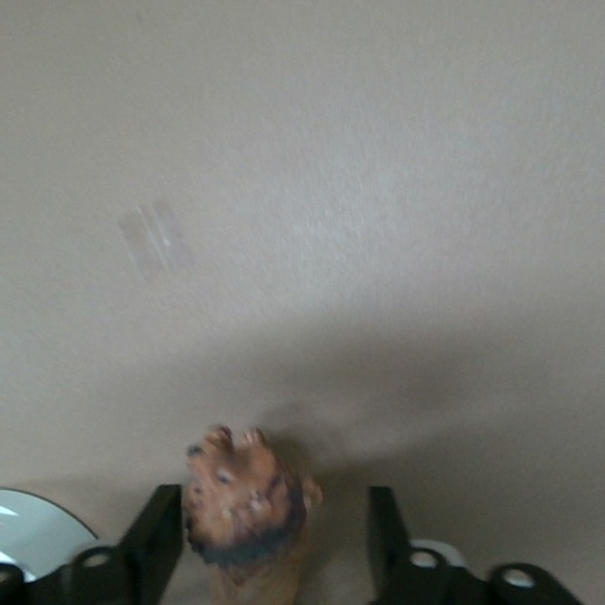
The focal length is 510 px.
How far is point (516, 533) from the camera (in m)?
0.197
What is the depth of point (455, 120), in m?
0.188
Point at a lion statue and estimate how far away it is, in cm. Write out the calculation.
Location: (243, 516)
Opposite edges: (186, 525), (309, 525)
Apparent size = 309 - 186 = 123 px
Real size: about 3.5 cm
Depth = focal length * real size / apparent size = 510 * 3.5 / 123 = 14.5 cm
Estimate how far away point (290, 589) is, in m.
0.161
